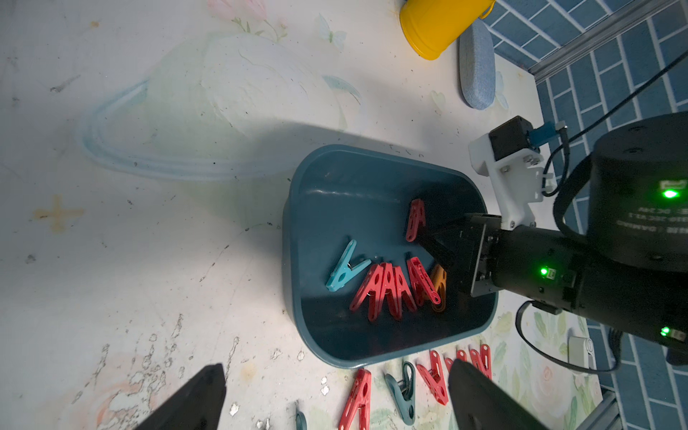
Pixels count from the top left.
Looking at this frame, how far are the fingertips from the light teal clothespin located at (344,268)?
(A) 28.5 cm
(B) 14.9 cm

B

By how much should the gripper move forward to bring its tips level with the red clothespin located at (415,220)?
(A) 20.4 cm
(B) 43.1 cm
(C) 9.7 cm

A

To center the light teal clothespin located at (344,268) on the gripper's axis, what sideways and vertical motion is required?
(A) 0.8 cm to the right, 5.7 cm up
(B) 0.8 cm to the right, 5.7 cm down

B

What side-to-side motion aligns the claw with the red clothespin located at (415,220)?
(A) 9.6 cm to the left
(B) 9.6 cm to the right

B

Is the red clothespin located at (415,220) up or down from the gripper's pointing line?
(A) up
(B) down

B

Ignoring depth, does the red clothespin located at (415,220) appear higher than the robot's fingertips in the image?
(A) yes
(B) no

A

